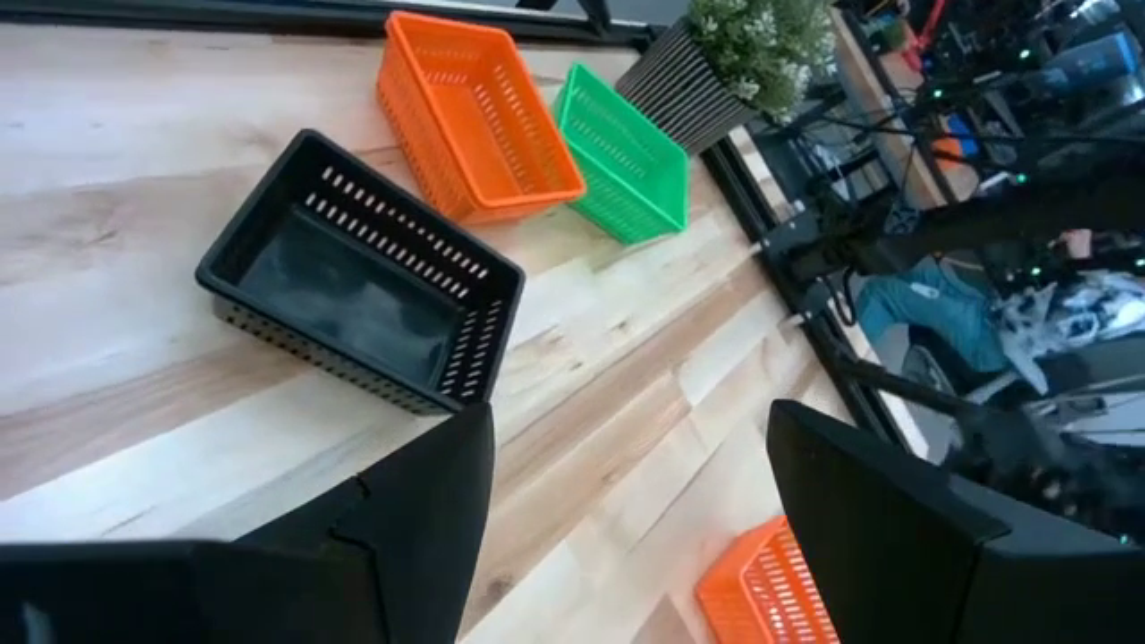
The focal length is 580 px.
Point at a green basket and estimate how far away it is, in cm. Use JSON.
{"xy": [630, 160], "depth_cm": 61.2}
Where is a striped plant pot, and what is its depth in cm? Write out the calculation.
Pixel: (673, 88)
Edge pixels: (648, 50), (715, 140)
Size in the image = sqrt((715 - 648)^2 + (140 - 50)^2) = 112 px
Physical size ≈ 12.7 cm
Depth = focal length * physical size / size in the image = 580 * 12.7 / 112 = 65.8 cm
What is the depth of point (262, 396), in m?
0.31
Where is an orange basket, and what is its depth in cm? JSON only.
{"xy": [467, 110], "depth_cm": 48.9}
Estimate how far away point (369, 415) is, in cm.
34.4
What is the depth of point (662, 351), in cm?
55.9
